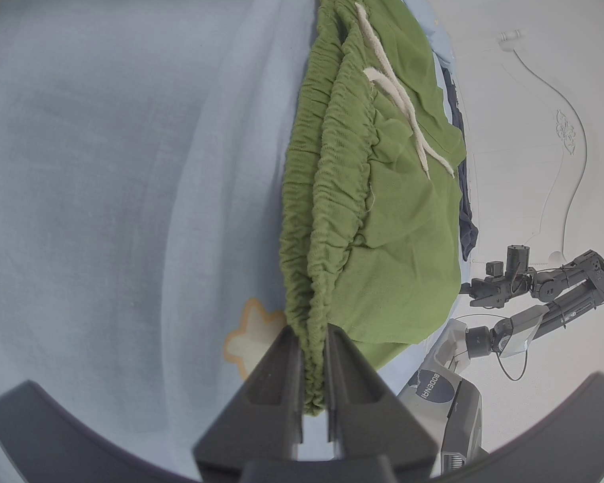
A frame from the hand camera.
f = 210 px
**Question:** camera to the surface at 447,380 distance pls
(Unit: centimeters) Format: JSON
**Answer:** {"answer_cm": 25.2}

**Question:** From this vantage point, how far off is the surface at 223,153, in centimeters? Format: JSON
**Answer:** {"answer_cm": 6.8}

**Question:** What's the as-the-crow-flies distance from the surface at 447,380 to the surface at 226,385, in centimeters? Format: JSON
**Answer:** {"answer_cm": 35.7}

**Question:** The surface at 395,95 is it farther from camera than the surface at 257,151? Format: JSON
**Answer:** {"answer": true}

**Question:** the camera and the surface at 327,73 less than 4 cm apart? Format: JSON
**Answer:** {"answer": false}

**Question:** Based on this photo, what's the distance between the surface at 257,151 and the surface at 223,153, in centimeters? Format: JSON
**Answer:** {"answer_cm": 1.5}

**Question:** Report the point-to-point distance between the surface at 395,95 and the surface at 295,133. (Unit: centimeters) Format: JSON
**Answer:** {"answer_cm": 10.2}

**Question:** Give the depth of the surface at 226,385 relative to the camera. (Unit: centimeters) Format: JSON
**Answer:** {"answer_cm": 7.7}

